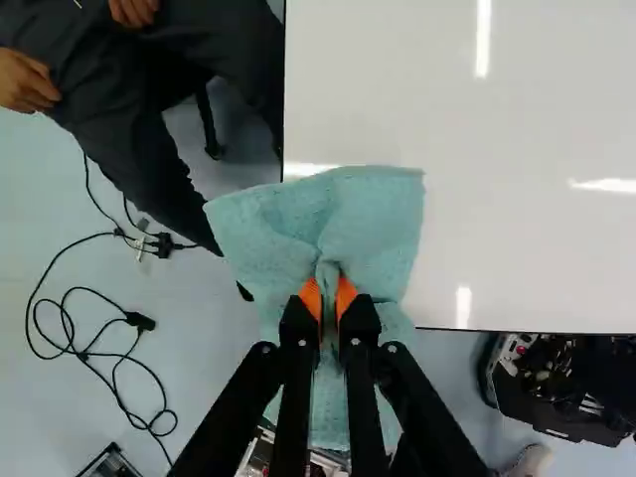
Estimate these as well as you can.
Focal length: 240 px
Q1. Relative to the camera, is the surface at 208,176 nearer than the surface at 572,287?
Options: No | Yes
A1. No

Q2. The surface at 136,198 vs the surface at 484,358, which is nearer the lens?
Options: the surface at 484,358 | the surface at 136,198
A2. the surface at 136,198

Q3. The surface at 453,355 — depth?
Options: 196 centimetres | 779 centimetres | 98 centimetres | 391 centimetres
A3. 98 centimetres

